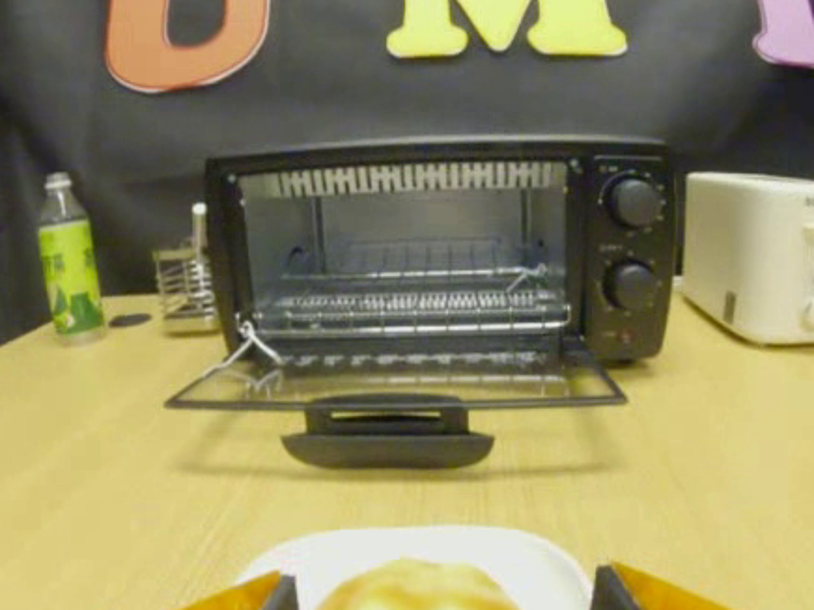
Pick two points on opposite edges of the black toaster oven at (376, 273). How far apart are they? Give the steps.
True span ≈ 33.2 cm
Edge pixels: (211, 273), (673, 273)
Span in the image = 673 - 211 = 462 px
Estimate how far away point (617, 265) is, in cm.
40.7
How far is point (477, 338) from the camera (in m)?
0.454
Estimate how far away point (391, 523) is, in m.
0.276
